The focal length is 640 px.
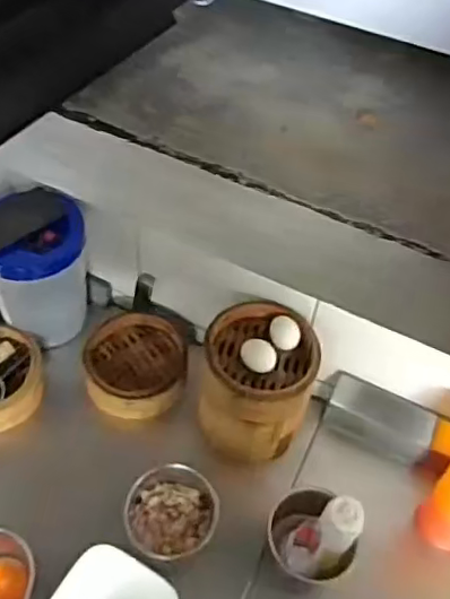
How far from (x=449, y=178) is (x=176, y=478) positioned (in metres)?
0.765

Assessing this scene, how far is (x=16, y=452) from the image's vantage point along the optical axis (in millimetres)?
1122

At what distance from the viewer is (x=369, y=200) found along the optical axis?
0.266m

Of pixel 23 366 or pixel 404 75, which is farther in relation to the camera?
pixel 23 366

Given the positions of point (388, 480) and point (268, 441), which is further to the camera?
point (388, 480)

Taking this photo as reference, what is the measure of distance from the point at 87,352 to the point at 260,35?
812mm

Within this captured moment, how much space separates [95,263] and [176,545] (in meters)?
0.489

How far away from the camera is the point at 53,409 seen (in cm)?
115.3

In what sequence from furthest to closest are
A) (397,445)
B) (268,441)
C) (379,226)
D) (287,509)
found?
(397,445) → (268,441) → (287,509) → (379,226)

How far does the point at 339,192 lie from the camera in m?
0.267

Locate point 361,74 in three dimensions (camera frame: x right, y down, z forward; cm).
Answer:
(7.3, -12.0, 32.7)

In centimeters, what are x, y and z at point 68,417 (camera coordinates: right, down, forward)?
(-27.6, 20.5, 115.9)

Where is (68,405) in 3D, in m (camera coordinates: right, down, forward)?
(-0.277, 0.184, 1.160)

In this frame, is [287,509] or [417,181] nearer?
[417,181]

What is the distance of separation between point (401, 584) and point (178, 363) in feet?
1.656

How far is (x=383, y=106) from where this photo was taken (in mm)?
309

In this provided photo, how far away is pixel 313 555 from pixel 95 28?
76.5 centimetres

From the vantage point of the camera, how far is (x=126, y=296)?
46.30 inches

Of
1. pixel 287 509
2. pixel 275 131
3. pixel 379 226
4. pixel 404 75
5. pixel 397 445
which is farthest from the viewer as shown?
pixel 397 445

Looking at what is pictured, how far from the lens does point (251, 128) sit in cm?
28.8

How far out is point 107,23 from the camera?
0.268 m

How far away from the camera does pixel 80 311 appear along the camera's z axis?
1.138 meters

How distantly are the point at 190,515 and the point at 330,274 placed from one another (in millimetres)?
734
